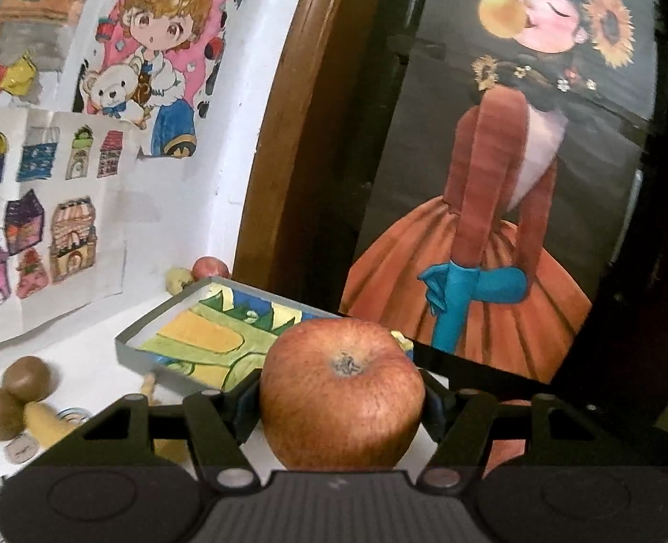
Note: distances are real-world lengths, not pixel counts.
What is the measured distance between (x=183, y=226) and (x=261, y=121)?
233 mm

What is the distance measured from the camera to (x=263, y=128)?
0.579m

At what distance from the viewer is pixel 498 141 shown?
66.4 centimetres

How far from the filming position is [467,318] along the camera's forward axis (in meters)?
0.779

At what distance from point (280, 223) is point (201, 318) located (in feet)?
0.719

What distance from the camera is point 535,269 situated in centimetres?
70.7

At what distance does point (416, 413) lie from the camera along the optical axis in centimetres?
10.7

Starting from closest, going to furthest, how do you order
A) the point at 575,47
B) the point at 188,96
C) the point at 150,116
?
the point at 150,116, the point at 188,96, the point at 575,47

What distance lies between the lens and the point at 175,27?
0.371 metres

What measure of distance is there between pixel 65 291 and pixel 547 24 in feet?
3.439

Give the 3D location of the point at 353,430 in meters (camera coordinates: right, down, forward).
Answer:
(0.006, 0.047, 0.096)

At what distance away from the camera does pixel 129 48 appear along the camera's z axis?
1.062 ft

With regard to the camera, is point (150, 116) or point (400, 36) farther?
point (400, 36)

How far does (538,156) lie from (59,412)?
91.8 centimetres

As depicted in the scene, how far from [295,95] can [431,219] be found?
39.2 centimetres

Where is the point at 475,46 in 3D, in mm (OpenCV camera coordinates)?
(310, -507, 620)

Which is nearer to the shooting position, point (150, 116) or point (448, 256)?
point (150, 116)

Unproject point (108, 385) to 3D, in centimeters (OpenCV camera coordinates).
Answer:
(-26.1, 12.7, 33.0)

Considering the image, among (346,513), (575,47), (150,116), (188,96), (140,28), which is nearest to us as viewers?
(346,513)

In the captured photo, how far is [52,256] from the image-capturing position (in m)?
0.326

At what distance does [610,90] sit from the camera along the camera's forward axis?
0.546 metres

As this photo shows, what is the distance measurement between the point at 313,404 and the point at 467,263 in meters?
0.719

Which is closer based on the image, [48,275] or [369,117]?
[48,275]
